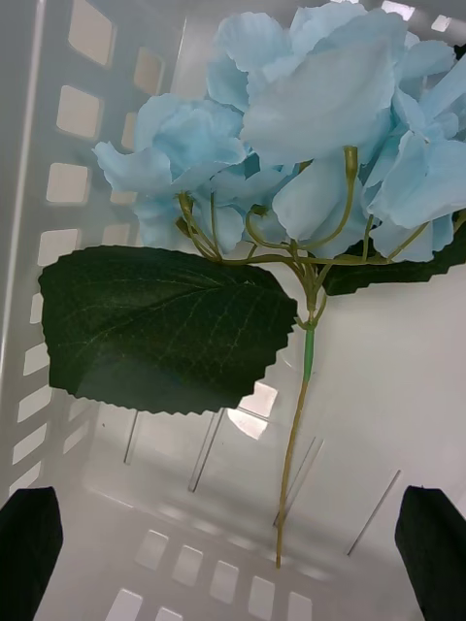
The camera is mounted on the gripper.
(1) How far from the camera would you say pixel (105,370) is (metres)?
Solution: 0.131
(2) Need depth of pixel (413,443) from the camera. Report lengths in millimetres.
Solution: 211
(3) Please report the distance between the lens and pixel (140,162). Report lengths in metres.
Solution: 0.127
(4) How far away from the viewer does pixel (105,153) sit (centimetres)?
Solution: 12.9
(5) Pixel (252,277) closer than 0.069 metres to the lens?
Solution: Nope
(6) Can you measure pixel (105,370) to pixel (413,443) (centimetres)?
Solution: 17.4
